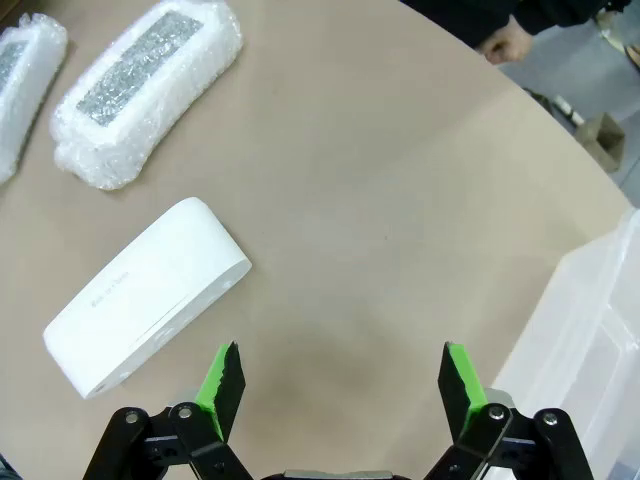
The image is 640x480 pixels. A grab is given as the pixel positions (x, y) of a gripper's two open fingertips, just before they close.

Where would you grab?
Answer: [[106, 252], [165, 374]]

